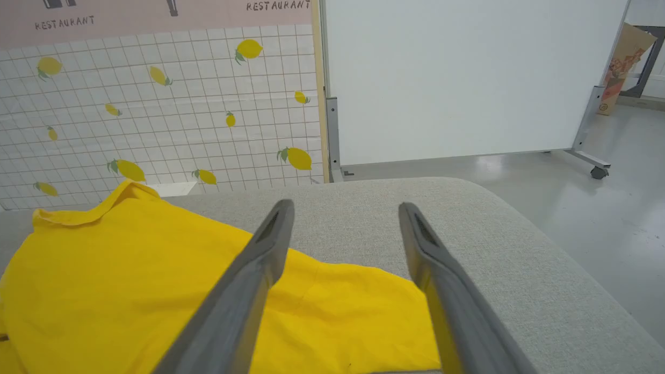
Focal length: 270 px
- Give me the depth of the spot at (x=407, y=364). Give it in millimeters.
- About 193 mm.
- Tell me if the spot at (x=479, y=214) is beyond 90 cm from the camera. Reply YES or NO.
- NO.
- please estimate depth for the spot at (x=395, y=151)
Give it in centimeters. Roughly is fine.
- About 115 cm.
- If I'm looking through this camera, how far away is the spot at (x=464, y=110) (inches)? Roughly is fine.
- About 42 in.
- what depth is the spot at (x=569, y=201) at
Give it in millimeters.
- About 948 mm.
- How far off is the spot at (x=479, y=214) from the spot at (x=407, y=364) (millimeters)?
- About 256 mm.
